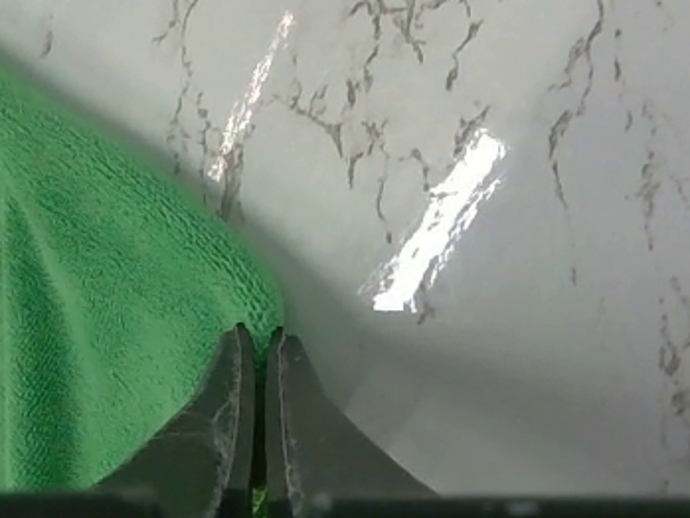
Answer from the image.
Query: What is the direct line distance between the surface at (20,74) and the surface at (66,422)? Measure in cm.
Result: 9.6 cm
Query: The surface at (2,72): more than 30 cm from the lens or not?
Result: no
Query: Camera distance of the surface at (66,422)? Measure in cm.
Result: 18.9 cm
